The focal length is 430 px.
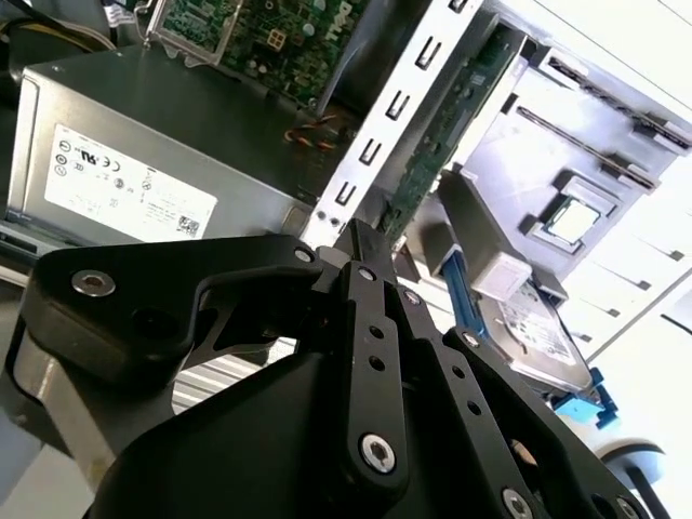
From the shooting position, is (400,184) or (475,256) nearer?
(475,256)

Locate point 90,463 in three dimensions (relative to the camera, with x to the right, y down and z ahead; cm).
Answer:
(-3.7, 3.0, 6.2)

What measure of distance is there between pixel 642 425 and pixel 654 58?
197.6 cm

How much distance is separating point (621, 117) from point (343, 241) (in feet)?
0.99

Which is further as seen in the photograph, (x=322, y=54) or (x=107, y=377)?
(x=322, y=54)

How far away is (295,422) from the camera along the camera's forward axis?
0.07 m

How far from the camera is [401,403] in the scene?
74 millimetres

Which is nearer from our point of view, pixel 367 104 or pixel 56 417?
pixel 56 417

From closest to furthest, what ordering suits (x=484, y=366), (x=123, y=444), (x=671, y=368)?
1. (x=123, y=444)
2. (x=484, y=366)
3. (x=671, y=368)

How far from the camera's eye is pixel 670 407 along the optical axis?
172.9 cm

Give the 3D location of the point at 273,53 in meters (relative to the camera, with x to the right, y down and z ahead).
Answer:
(-0.052, -0.147, 0.305)

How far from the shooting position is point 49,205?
21.6cm

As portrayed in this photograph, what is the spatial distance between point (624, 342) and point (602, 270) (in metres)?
0.11

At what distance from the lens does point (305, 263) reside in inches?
4.46

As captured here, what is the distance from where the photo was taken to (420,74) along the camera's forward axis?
16.6cm

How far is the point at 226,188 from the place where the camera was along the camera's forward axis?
209 millimetres

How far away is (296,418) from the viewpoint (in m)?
0.07

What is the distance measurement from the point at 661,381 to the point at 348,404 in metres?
2.06

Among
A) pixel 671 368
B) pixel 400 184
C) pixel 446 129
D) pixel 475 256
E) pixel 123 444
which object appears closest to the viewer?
pixel 123 444

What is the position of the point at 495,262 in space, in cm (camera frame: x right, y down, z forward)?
(8.6, 0.2, 24.4)

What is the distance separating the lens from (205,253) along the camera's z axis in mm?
94

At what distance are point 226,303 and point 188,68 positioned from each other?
0.25 m

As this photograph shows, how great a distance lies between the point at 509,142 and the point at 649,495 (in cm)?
244.2
